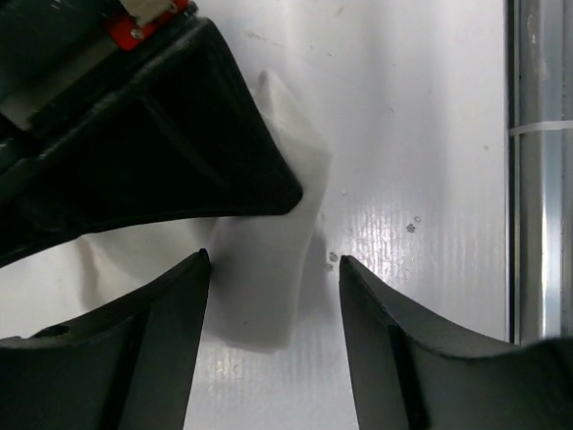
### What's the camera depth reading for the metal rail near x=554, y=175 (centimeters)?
17.6cm

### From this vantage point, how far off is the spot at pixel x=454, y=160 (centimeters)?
17.7cm

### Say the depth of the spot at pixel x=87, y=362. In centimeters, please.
6.1cm

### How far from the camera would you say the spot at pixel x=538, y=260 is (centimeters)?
17.9cm

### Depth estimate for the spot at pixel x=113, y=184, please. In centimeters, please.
10.9cm

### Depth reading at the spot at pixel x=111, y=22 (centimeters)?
8.0cm

